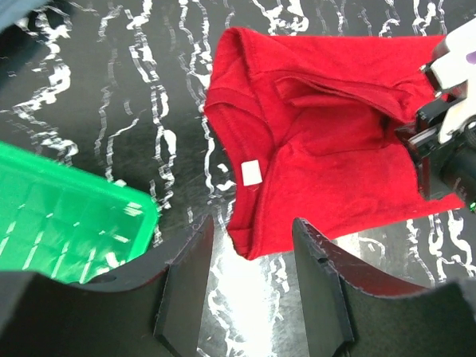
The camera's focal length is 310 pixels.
Moving the red cloth at [312, 107] away from the photo's centre by pulling: which side is the puller on, right or left? Return JSON.
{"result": "right"}
If I push the red cloth at [312, 107] from its right side, will it move away from the centre or toward the centre of the photo? Return JSON.
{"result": "toward the centre"}
